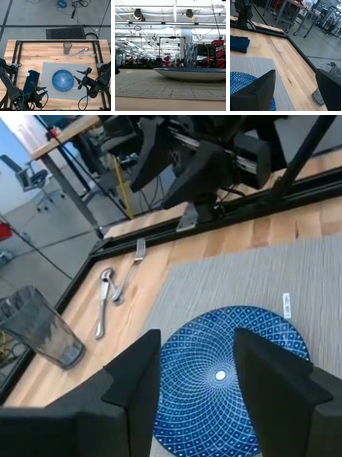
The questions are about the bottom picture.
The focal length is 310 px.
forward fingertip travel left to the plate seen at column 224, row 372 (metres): 0.245
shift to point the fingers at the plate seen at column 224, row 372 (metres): right: 0.061 and down: 0.184
